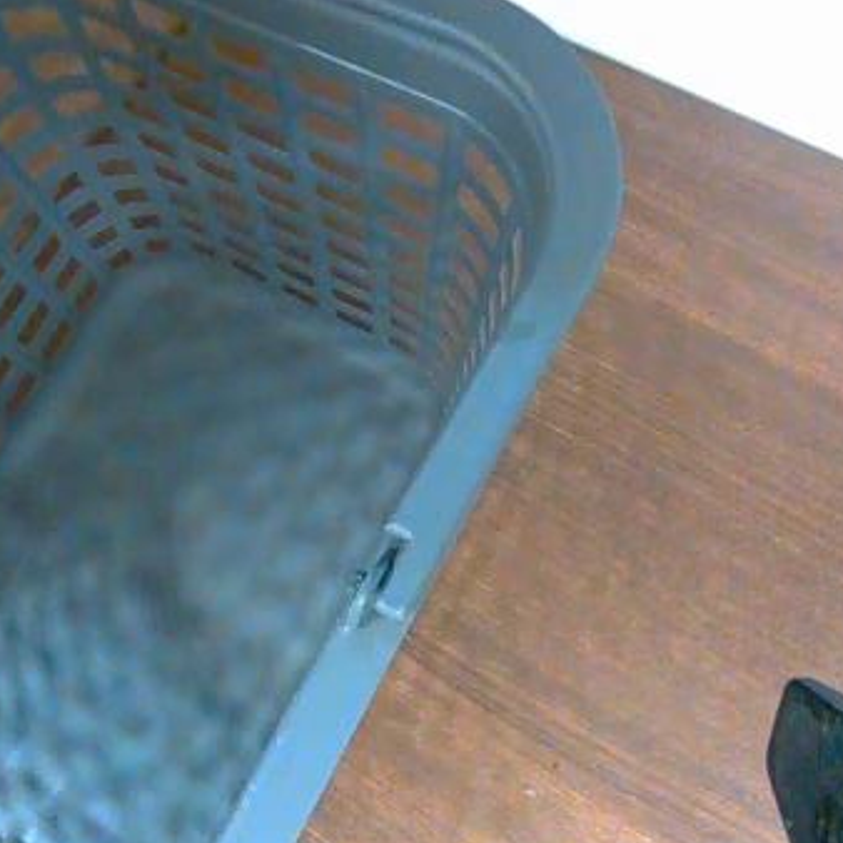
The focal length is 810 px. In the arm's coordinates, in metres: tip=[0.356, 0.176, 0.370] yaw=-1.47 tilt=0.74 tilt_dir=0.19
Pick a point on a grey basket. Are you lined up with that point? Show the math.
Grey basket: at (91, 278)
Going straight down, the gripper lands at: (429, 687)
Error right in the picture ~ -0.199 m
Error up in the picture ~ 0.232 m
Picture right, in the arm's axes = (cos(yaw), sin(yaw)) = (cos(-1.47), sin(-1.47)) = (0.101, -0.995)
Picture up, in the arm's axes = (-sin(yaw), cos(yaw)) = (0.995, 0.101)
Move = error right * picture right + error up * picture up = -0.199 * (0.101, -0.995) + 0.232 * (0.995, 0.101) = (0.211, 0.221) m
New position = tip + move = (0.356, 0.176) + (0.211, 0.221) = (0.567, 0.397) m
Length of the move = sqrt(0.211**2 + 0.221**2) = 0.306 m
Lined up (within 0.02 m)? 0.306 >= 0.02, so no
